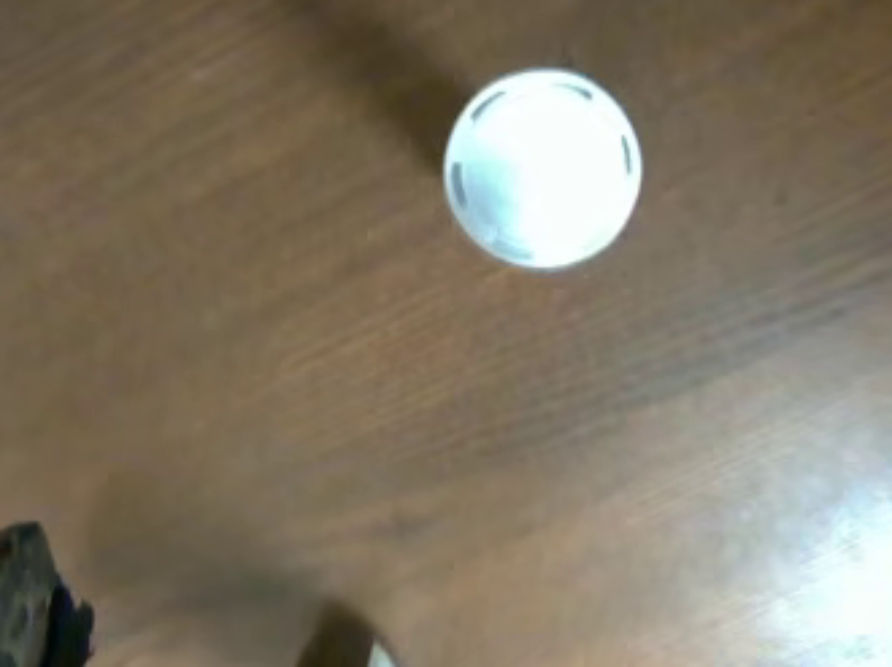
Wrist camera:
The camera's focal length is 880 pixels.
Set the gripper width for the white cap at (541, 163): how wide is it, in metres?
About 0.034 m across.
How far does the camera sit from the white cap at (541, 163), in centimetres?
Its depth is about 15.3 cm.
